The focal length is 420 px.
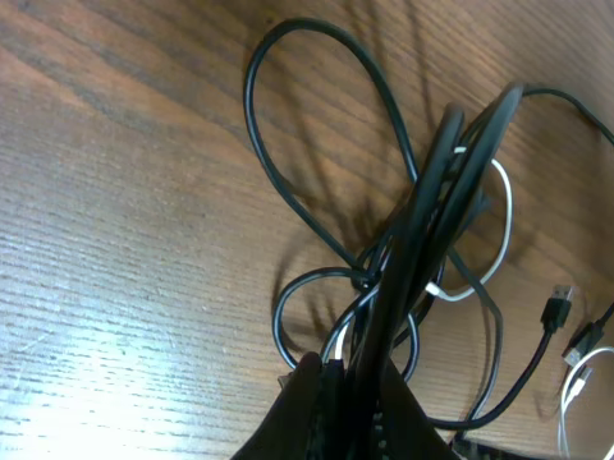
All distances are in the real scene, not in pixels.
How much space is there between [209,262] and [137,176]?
52 mm

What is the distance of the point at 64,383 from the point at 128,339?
0.105ft

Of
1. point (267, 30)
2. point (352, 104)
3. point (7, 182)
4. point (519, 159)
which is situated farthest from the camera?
point (519, 159)

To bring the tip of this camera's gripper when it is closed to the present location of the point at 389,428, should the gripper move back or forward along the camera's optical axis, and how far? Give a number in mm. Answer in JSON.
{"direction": "back", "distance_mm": 34}

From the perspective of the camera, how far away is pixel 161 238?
202 millimetres

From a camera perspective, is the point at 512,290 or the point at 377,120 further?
the point at 512,290

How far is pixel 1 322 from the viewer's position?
0.187 m

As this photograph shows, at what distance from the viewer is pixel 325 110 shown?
0.718 feet

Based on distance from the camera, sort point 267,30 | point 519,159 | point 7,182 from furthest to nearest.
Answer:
point 519,159, point 267,30, point 7,182

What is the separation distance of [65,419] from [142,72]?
0.162m

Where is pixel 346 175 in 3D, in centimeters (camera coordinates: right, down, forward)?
(2.2, -3.0, 23.0)

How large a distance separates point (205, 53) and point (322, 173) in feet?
0.264

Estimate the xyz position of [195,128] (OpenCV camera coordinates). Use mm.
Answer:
(-51, -47, 199)

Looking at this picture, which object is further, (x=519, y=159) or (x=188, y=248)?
(x=519, y=159)

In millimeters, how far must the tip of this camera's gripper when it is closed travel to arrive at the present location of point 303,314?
142

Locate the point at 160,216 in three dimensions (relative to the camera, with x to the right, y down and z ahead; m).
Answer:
(-0.067, -0.006, 0.200)

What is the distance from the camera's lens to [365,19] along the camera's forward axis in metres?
0.217

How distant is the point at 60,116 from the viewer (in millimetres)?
180

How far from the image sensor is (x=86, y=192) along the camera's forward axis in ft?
0.617

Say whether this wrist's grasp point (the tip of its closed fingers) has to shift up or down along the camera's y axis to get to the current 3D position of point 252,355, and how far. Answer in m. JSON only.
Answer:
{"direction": "down", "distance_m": 0.035}

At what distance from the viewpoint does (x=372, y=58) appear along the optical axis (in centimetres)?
22.2

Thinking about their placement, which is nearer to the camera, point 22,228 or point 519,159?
point 22,228

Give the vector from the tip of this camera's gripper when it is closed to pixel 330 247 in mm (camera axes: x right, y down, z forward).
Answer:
(5, -24, 137)

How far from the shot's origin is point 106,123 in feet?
0.610

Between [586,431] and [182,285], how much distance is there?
39.5 centimetres

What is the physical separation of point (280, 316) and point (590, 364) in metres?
0.304

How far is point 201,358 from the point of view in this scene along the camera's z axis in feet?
0.721
